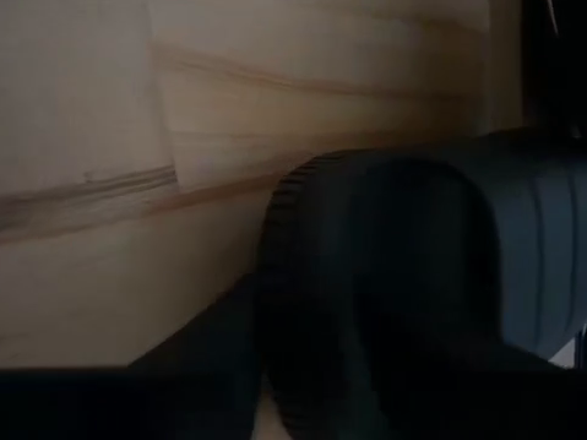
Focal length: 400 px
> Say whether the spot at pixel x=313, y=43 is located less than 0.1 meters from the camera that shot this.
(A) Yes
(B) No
(B) No
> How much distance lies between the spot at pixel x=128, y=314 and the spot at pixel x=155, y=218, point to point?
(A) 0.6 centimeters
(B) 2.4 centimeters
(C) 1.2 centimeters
(B) 2.4 centimeters
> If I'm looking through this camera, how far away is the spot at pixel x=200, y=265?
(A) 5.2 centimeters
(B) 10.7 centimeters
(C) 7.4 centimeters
(B) 10.7 centimeters
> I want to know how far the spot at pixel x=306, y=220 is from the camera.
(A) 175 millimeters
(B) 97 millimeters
(B) 97 millimeters
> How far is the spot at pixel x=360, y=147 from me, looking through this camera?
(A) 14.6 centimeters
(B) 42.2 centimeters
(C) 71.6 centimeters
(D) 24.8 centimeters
(A) 14.6 centimeters
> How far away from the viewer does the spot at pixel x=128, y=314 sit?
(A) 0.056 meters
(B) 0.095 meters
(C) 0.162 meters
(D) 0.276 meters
(B) 0.095 meters
